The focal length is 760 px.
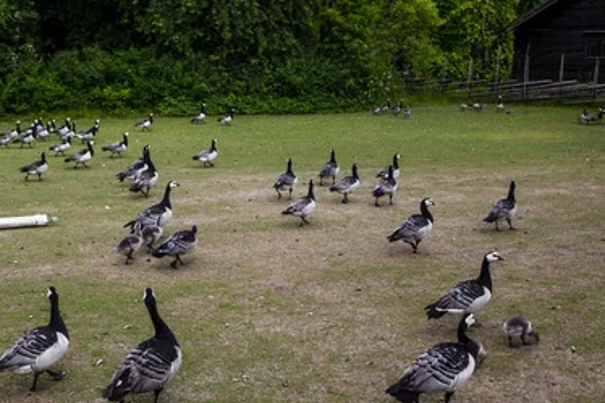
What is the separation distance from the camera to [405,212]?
53.1 feet

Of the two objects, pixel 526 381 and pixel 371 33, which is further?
pixel 371 33

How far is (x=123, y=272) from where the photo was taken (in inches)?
469

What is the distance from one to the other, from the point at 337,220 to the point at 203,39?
103 ft

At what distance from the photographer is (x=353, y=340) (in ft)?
29.9

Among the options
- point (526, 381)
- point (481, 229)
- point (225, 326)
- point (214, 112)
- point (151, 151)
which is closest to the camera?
point (526, 381)

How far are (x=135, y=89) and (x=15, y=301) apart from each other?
33.3 m

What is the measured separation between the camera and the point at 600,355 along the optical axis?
28.5 feet

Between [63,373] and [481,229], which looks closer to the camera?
[63,373]

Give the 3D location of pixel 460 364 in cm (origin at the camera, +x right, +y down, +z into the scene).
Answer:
(148, 154, 724)

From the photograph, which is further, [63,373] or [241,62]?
[241,62]

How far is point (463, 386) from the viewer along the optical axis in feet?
24.9

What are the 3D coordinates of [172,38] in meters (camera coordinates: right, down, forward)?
(-7.50, -9.41, 43.14)

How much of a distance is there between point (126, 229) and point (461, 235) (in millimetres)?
6380

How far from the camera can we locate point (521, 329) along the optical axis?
8.81 m

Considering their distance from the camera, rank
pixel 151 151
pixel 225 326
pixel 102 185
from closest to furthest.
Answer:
1. pixel 225 326
2. pixel 102 185
3. pixel 151 151

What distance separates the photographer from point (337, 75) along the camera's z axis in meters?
45.9

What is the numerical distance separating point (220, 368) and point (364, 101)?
3919cm

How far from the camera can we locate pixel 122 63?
4330cm

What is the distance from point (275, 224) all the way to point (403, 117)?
1033 inches

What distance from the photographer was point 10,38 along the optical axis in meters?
44.0

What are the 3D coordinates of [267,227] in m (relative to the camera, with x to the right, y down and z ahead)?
(-0.69, 0.51, 14.93)

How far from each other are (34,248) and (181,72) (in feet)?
103
